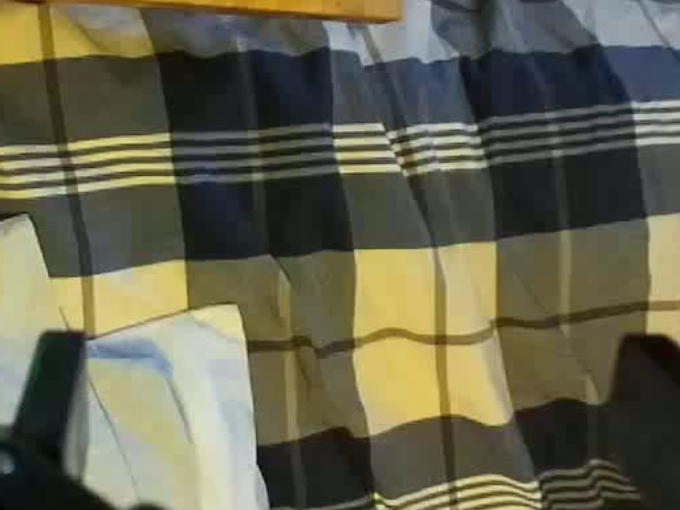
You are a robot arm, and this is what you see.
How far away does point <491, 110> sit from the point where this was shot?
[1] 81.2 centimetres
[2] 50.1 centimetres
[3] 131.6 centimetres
1
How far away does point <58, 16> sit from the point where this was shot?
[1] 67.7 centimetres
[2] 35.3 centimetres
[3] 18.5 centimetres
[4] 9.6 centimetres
1
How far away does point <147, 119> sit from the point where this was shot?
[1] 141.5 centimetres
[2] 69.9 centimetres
2
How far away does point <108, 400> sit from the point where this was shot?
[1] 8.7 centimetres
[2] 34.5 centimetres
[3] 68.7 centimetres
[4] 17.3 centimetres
3
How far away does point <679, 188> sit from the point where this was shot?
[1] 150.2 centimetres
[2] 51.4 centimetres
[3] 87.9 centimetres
3
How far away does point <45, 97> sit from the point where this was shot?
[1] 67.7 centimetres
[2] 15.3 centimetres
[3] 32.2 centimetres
1
